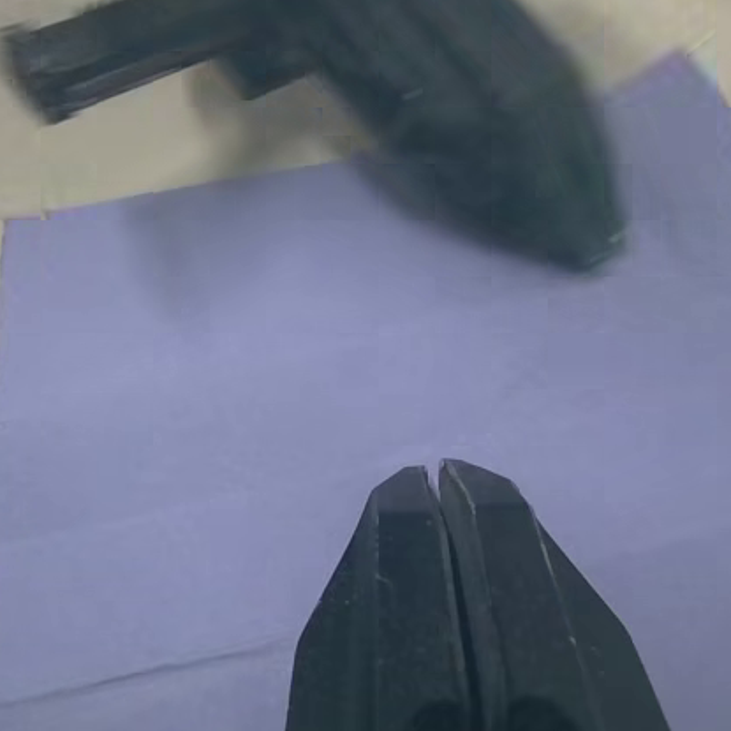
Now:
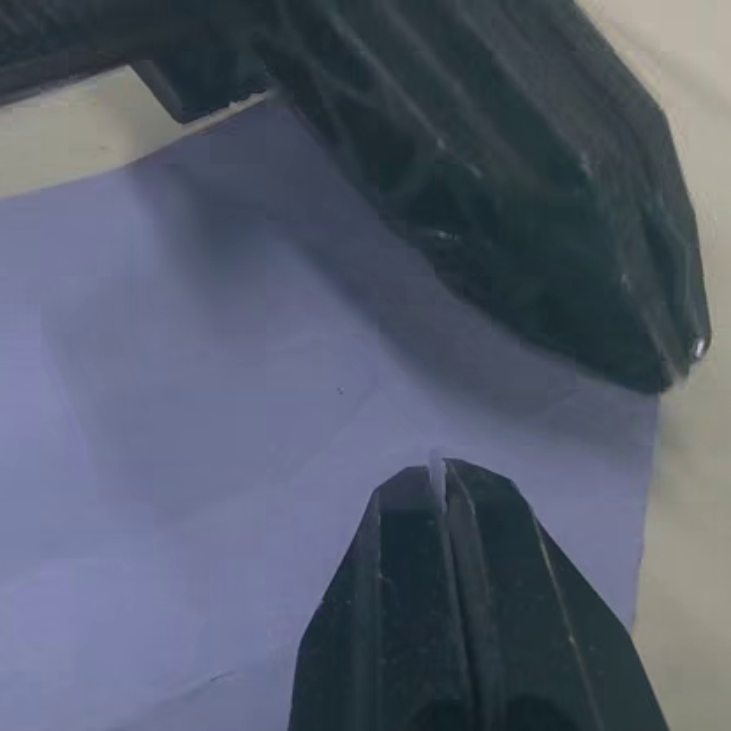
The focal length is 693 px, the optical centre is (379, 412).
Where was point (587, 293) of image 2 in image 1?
moved
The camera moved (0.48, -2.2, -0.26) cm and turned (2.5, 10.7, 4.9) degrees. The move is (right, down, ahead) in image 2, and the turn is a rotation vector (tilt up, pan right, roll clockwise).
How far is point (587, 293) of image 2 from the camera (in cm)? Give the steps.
Match in image 1: it moved, so can't triangulate
Depth ~ 8.2 cm
